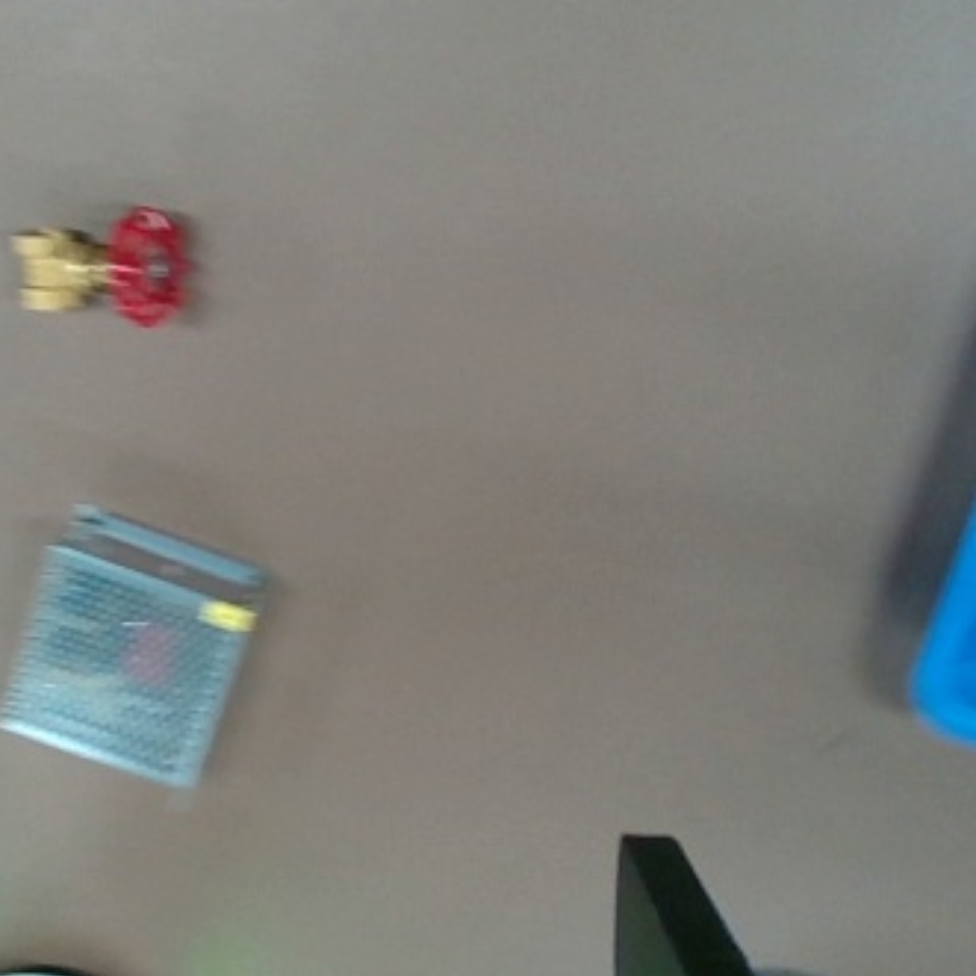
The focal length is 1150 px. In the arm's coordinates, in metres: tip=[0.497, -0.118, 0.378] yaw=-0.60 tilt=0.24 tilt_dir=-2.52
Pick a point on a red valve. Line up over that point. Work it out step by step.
Red valve: at (148, 266)
Where the gripper would land: (395, 342)
Offset right in the picture ≈ -0.103 m
Offset up in the picture ≈ 0.042 m
Picture right, in the arm's axes = (cos(yaw), sin(yaw)) = (cos(-0.60), sin(-0.60)) = (0.825, -0.565)
Picture up, in the arm's axes = (-sin(yaw), cos(yaw)) = (0.565, 0.825)
Move = offset right × picture right + offset up × picture up = -0.103 × (0.825, -0.565) + 0.042 × (0.565, 0.825) = (-0.061, 0.093) m
New position = tip + move = (0.497, -0.118) + (-0.061, 0.093) = (0.436, -0.025) m
Length of the move = √((-0.061)² + 0.093²) = 0.111 m
Lined up already (within 0.02 m)? 0.111 ≥ 0.02, so no
